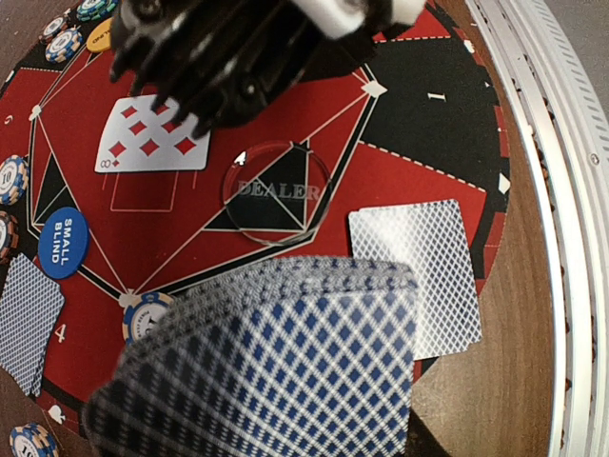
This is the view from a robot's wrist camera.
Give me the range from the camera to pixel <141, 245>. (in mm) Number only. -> 172
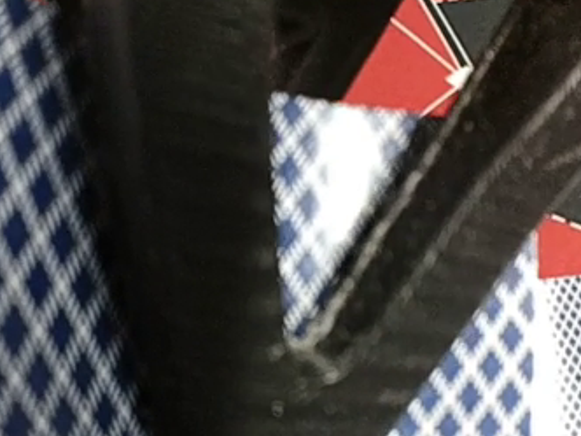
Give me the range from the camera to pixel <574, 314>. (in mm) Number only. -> 184
